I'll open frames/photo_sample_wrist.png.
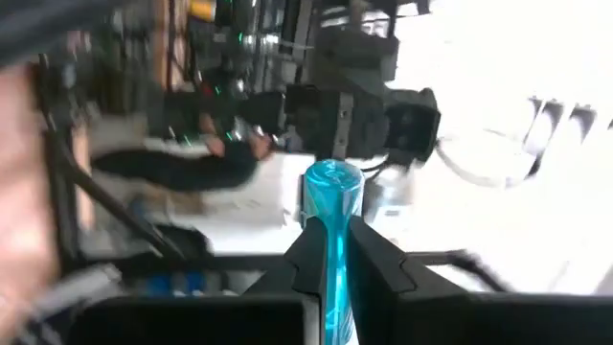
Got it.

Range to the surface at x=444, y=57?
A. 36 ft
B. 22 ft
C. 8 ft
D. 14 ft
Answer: C.
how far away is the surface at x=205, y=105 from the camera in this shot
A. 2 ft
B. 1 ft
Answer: A.
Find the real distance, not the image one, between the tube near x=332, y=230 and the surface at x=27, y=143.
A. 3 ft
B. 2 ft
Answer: B.
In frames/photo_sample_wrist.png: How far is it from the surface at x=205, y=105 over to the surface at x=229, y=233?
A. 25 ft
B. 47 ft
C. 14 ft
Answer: C.
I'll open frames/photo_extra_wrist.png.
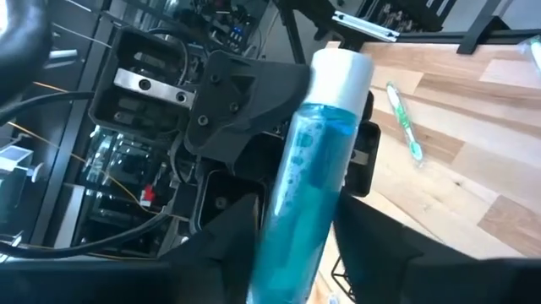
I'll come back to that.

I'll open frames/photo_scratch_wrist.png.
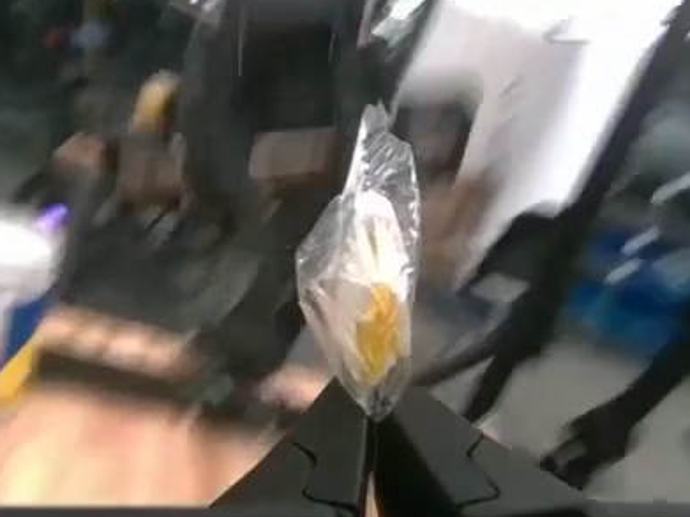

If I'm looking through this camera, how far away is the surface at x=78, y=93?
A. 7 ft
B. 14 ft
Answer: B.
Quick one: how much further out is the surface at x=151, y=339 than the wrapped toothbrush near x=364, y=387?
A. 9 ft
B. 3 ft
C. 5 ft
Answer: B.
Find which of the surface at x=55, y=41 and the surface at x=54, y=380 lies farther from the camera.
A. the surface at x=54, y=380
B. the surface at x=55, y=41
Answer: B.
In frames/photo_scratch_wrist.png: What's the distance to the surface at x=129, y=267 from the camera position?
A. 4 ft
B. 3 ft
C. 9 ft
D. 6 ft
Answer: C.
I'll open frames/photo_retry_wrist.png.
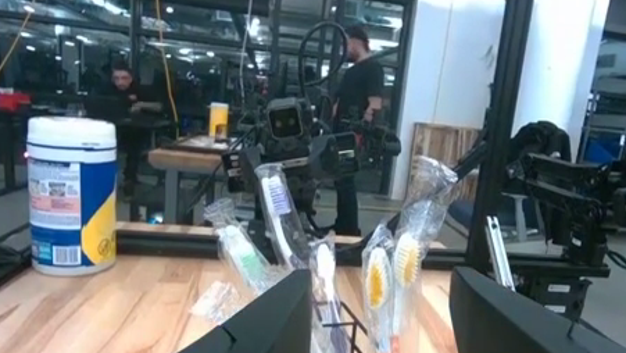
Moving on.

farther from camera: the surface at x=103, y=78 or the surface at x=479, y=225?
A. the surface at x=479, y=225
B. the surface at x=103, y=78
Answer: B.
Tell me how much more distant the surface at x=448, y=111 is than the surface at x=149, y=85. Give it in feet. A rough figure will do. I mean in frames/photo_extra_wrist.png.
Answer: 1 ft
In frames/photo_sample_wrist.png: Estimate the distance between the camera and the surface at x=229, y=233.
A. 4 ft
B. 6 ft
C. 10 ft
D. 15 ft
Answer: D.
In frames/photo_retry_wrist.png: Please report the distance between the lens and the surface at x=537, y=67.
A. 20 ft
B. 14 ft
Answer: B.
